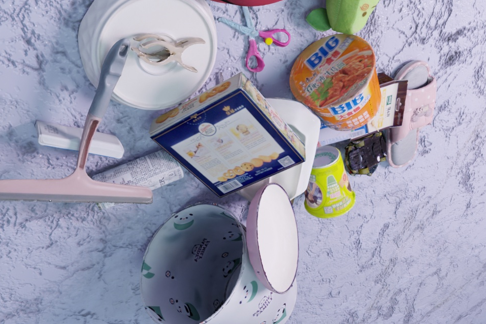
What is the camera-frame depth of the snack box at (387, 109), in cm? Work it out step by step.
Edges: (391, 78), (382, 129)
Physical size parallel to the image plane ≈ 10.4 cm
Size in pixels = √((391 - 382)² + (129 - 78)²) = 52 px
Focal length ≈ 470 px
Distance = focal length × physical size / size in pixels = 470 × 10.4 / 52 = 94.0 cm
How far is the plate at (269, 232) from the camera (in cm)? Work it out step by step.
Edges: (272, 183), (271, 291)
Physical size parallel to the image plane ≈ 18.9 cm
Size in pixels = √((272 - 271)² + (291 - 183)²) = 108 px
Distance = focal length × physical size / size in pixels = 470 × 18.9 / 108 = 82.2 cm
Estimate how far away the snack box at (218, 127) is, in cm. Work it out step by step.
Edges: (150, 128), (306, 157)
Physical size parallel to the image plane ≈ 25.3 cm
Size in pixels = √((306 - 150)² + (157 - 128)²) = 159 px
Distance = focal length × physical size / size in pixels = 470 × 25.3 / 159 = 74.8 cm
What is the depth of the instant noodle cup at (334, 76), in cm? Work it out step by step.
Edges: (337, 34), (337, 130)
Physical size parallel to the image plane ≈ 16.9 cm
Size in pixels = 130 - 34 = 96 px
Distance = focal length × physical size / size in pixels = 470 × 16.9 / 96 = 82.7 cm
